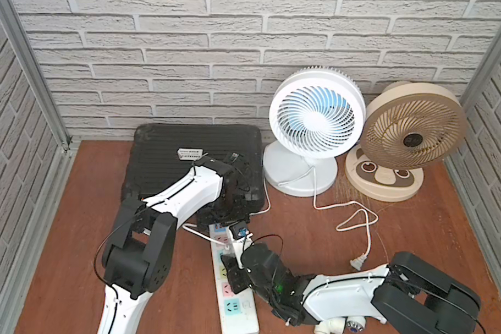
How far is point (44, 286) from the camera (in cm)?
93.4
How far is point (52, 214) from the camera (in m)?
1.074
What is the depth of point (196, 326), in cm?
87.5
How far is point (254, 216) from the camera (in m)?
1.062
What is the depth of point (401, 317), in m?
0.492
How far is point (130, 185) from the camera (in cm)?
102.3
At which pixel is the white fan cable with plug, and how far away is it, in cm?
(358, 264), 94.3 cm
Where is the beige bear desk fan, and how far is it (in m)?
(409, 128), 0.920 m
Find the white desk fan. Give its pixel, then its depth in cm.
(315, 123), 93.8 cm
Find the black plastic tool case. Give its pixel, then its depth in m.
(159, 153), 1.088 m
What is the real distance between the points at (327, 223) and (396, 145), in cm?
26.1
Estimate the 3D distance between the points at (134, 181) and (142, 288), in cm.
47.5
